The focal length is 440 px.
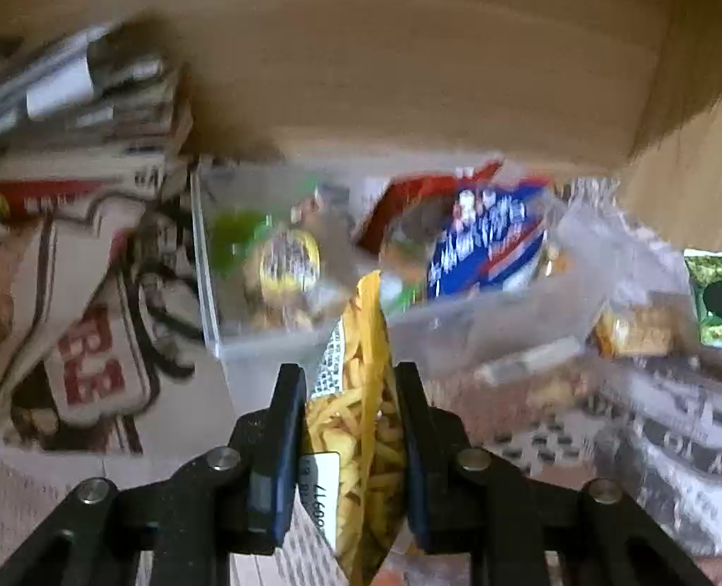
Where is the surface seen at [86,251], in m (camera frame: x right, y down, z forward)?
(-0.172, -0.024, 0.234)

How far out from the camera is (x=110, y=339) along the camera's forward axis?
23.9 centimetres

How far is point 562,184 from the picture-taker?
45.9 cm

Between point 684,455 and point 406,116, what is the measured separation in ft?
1.196

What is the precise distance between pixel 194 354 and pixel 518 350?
0.664 feet

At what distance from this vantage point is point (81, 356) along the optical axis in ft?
0.741

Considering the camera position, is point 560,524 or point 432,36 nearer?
point 560,524

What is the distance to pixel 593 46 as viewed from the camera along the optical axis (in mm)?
360

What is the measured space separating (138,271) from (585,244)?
0.411 m

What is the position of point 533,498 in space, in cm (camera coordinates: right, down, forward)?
(3.0, 3.6, 6.6)

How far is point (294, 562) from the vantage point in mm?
164

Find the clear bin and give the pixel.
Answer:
(294,340)

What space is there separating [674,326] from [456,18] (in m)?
0.324

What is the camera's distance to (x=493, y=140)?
0.422 metres

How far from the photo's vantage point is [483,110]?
397 millimetres

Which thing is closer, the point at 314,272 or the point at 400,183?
the point at 314,272

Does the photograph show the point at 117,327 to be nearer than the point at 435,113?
Yes

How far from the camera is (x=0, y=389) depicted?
7.59 inches
